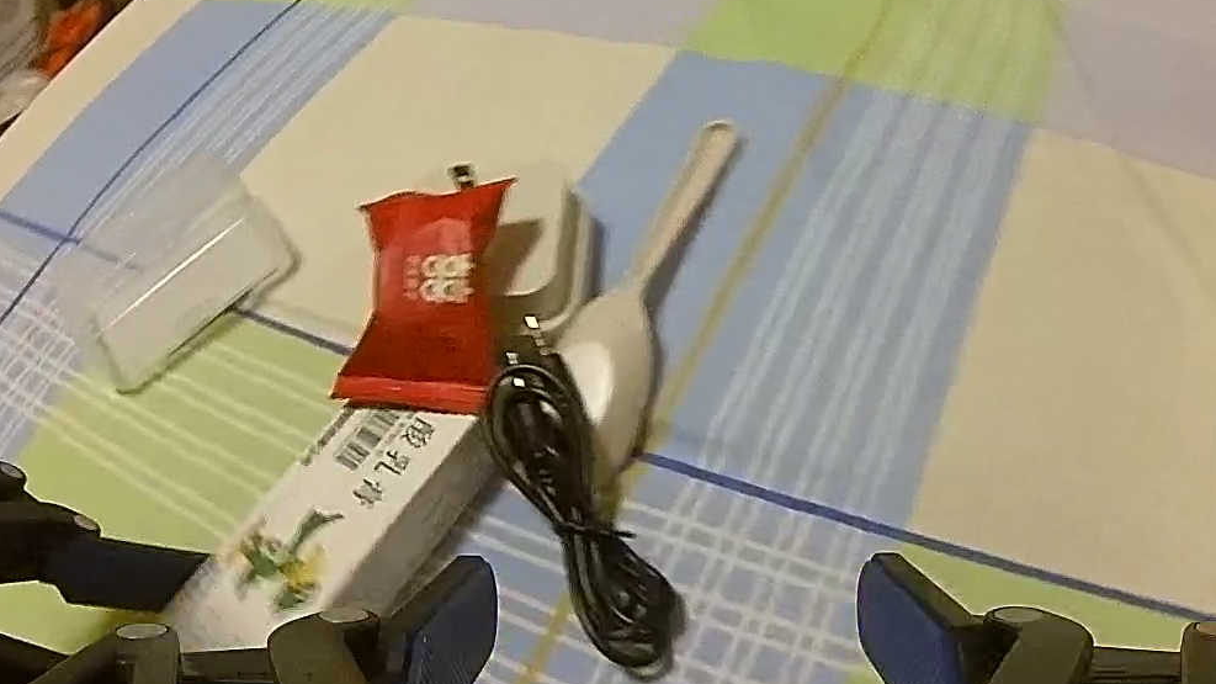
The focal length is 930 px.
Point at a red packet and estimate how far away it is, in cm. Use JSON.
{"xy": [424, 351], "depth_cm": 24.5}
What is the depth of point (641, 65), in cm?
36.1
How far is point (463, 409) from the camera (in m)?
0.243
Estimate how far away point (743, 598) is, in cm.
23.1
